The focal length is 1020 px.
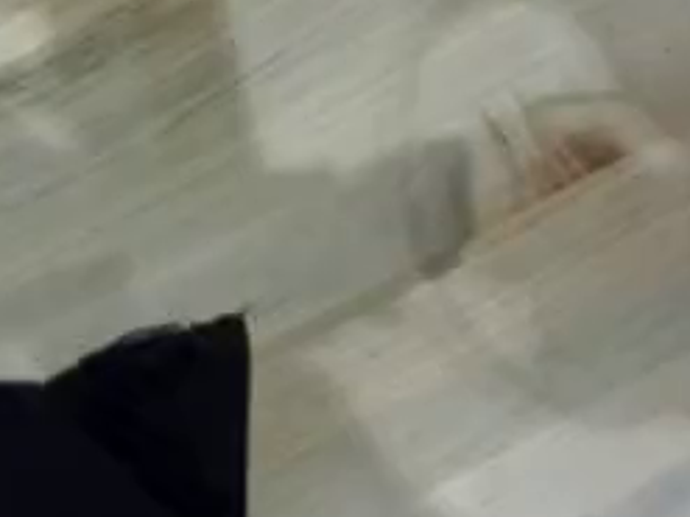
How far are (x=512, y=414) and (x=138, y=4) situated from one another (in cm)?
22.4

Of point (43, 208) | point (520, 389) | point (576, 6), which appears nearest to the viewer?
point (43, 208)

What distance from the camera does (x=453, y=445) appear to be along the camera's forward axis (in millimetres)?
429

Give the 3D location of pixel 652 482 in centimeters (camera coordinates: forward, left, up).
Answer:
(45.8, -13.3, -9.8)

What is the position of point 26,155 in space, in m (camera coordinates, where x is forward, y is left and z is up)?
(0.359, 0.115, 0.037)

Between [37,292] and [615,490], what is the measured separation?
0.261 m

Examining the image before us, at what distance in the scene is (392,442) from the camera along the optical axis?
1.380 ft

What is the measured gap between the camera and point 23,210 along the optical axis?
0.363 meters

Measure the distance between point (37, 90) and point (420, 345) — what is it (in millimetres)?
179

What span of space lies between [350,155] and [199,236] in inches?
2.58

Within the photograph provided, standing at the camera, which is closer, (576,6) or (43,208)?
(43,208)

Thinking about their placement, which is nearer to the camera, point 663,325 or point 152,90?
point 152,90

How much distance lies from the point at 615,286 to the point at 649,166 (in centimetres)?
5.1

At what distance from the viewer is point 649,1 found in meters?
0.413

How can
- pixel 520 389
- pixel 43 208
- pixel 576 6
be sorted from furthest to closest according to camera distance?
1. pixel 520 389
2. pixel 576 6
3. pixel 43 208

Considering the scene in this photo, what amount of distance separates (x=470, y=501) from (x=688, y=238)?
142mm

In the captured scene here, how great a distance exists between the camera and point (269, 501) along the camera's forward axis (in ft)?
1.349

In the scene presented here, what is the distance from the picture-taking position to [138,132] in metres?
0.369

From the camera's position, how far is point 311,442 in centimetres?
41.1

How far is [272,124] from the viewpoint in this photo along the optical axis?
38.2 cm

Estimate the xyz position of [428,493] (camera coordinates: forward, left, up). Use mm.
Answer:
(430, -34, -98)

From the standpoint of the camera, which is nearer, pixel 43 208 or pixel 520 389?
pixel 43 208

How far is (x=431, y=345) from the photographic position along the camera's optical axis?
416mm
